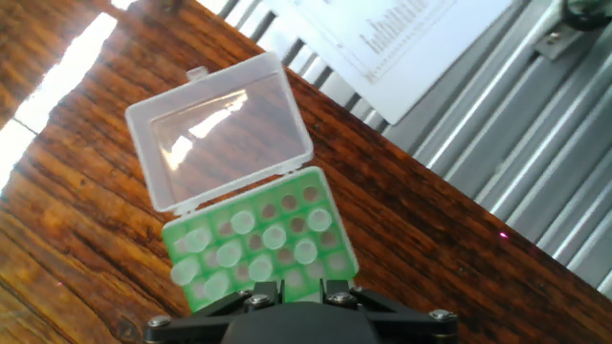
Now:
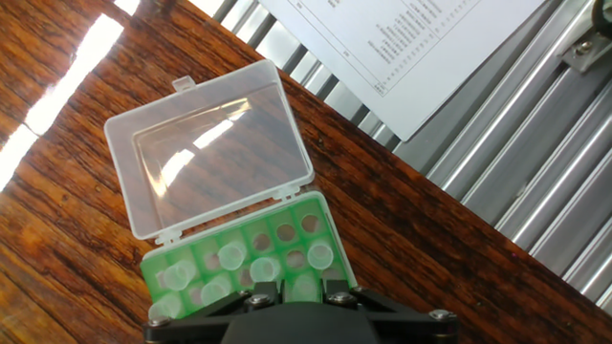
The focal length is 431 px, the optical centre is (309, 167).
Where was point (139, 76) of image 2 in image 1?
[150, 70]
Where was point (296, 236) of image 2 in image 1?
[298, 204]
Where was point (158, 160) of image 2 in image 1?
[171, 144]
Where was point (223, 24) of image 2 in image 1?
[227, 21]
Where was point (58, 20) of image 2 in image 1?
[76, 19]
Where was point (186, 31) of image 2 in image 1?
[193, 27]
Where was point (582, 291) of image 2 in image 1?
[555, 257]
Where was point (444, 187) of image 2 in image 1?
[428, 165]
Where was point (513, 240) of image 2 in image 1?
[492, 211]
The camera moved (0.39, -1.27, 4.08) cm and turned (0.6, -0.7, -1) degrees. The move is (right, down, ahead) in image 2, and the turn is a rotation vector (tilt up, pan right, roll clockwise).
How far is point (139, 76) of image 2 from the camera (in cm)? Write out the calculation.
Match in image 1: (150, 70)
Lens distortion: small
Corrected for the turn = (150, 70) rotated by (-0.6, 0.7, 1) degrees = (158, 72)
Parallax in x = 158 - 139 = 19 px
Pixels from centre = 158 - 309 = -151 px
Depth = (focal length * move right - pixels from centre * move ahead) / parallax = (431 * 0.39 - (-151) * 4.08) / 19 = (168.09 - (-616.08)) / 19 = 784.17 / 19 = 41.3 cm
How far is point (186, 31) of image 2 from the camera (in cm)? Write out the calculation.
Match in image 1: (193, 27)
Lens distortion: small
Corrected for the turn = (193, 27) rotated by (-0.6, 0.7, 1) degrees = (201, 30)
Parallax in x = 201 - 186 = 15 px
Pixels from centre = 201 - 309 = -108 px
Depth = (focal length * move right - pixels from centre * move ahead) / parallax = (431 * 0.39 - (-108) * 4.08) / 15 = (168.09 - (-440.64)) / 15 = 608.73 / 15 = 40.6 cm
